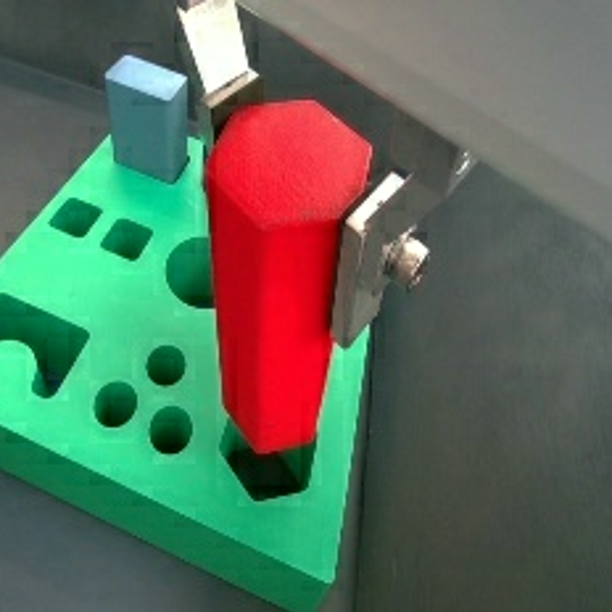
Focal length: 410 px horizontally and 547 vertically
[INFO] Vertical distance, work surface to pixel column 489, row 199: 7.7 centimeters
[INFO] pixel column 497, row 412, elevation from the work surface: 6.9 centimeters
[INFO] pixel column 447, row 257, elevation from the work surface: 5.0 centimeters
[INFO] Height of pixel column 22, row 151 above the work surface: 0.0 centimeters
